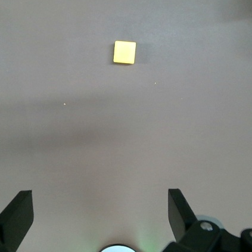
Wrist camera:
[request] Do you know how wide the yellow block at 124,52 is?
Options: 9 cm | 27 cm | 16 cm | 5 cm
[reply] 5 cm
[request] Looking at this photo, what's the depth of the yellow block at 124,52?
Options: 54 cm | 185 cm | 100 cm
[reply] 54 cm
